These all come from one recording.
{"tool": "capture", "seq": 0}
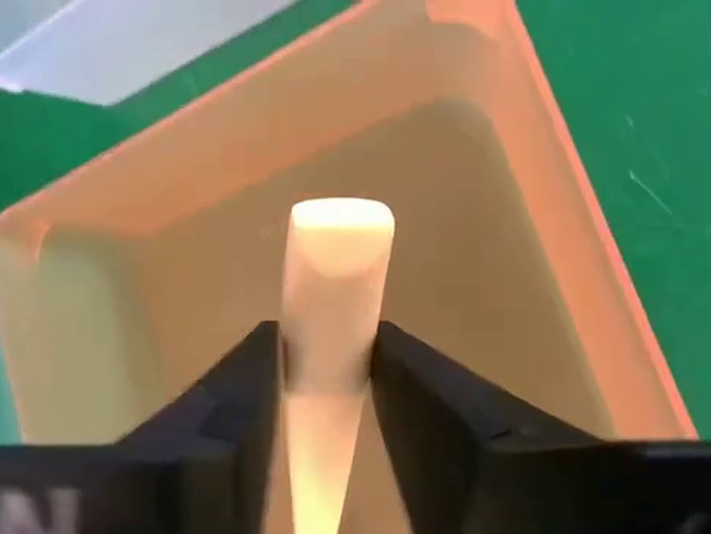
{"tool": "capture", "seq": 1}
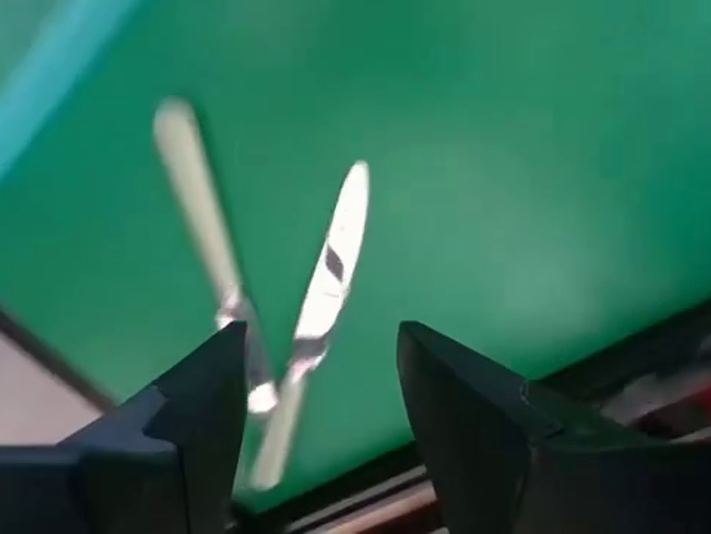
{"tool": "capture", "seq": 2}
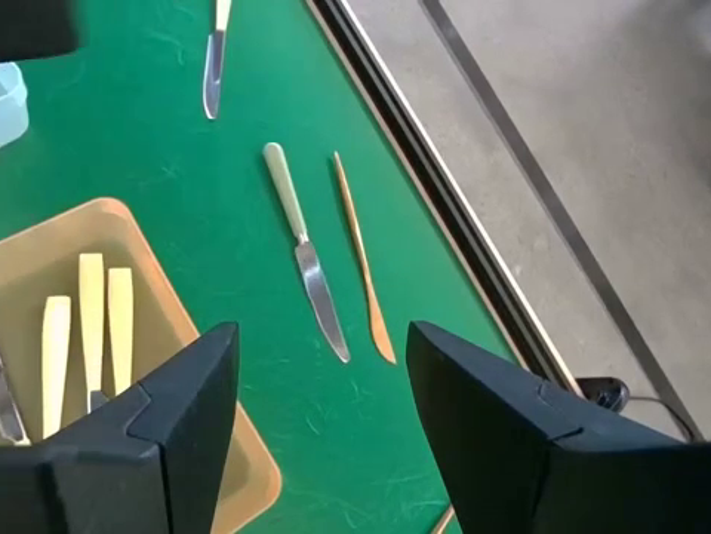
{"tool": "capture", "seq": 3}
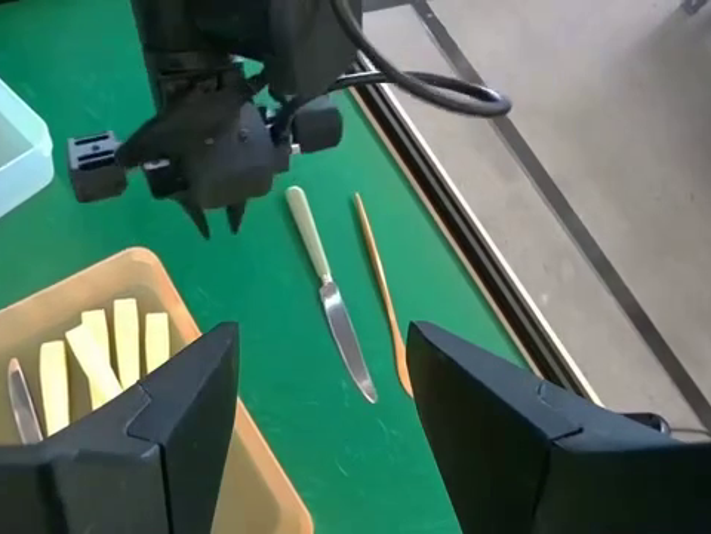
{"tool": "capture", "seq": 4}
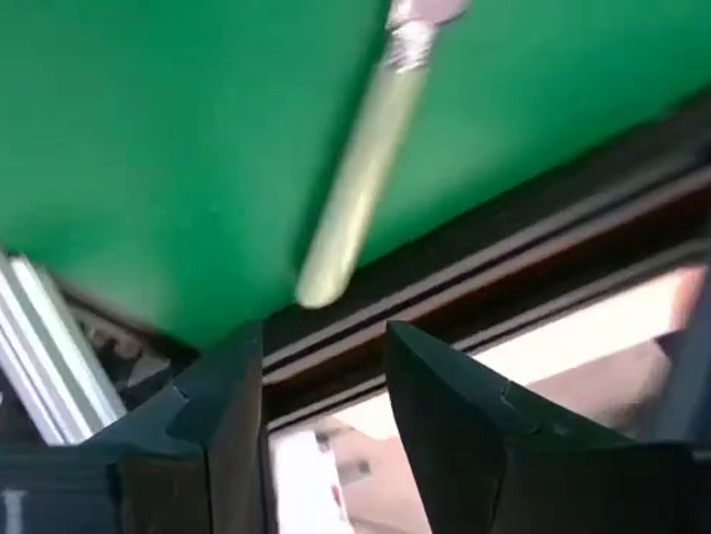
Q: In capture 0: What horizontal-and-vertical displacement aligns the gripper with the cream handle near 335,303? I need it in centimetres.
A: 0.3 centimetres to the left, 1.7 centimetres up
